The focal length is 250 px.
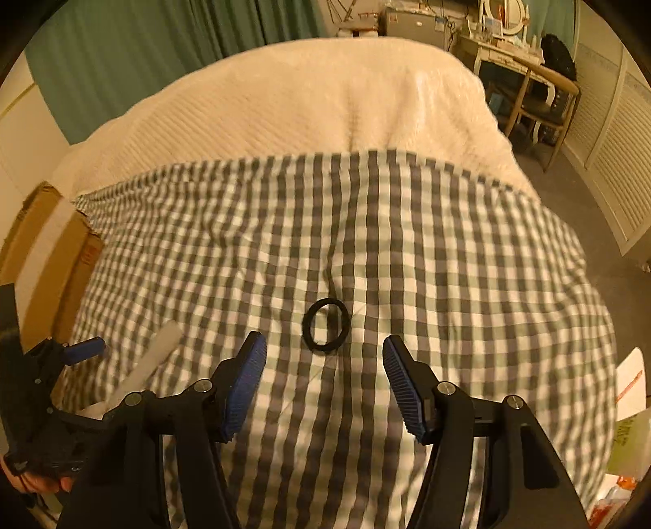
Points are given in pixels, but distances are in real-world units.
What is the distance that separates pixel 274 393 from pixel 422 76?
0.45m

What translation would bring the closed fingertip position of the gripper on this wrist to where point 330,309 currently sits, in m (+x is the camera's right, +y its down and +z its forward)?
(0.003, -0.009, 0.058)

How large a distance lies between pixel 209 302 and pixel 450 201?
0.22 meters

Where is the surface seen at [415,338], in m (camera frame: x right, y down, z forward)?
(0.059, 0.043, 0.154)

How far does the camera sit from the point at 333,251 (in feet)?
0.66

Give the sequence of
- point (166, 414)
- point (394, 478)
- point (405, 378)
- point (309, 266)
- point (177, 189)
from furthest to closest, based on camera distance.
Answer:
point (177, 189) → point (309, 266) → point (394, 478) → point (405, 378) → point (166, 414)

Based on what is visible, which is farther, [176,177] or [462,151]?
[176,177]

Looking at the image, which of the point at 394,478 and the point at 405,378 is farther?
the point at 394,478

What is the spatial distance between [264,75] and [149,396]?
42.6 centimetres

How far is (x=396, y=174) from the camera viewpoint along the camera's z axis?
0.19m

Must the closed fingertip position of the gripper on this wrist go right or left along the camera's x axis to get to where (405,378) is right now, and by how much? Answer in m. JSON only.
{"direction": "right", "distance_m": 0.029}

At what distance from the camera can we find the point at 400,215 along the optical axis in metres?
0.19

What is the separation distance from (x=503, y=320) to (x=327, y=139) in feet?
0.82

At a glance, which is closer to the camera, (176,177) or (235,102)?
(176,177)

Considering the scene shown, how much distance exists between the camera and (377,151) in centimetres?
21.4

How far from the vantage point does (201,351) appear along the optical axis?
179mm

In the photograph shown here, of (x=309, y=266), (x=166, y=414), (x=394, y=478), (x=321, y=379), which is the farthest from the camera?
(x=309, y=266)

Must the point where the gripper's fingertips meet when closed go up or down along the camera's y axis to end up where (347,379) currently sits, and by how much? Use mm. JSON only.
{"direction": "down", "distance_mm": 34}

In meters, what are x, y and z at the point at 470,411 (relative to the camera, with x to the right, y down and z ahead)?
(0.046, 0.043, 0.060)

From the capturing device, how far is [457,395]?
68mm

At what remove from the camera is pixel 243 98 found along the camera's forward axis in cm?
28.9

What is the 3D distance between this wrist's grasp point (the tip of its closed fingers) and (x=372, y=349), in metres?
0.04

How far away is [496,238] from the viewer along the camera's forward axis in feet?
0.57

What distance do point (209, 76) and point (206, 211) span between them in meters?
0.31

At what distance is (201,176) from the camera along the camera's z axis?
0.26 m

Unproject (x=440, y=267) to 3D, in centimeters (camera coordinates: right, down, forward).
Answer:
(8.6, -0.4, 17.3)

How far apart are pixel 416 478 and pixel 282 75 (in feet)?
1.60
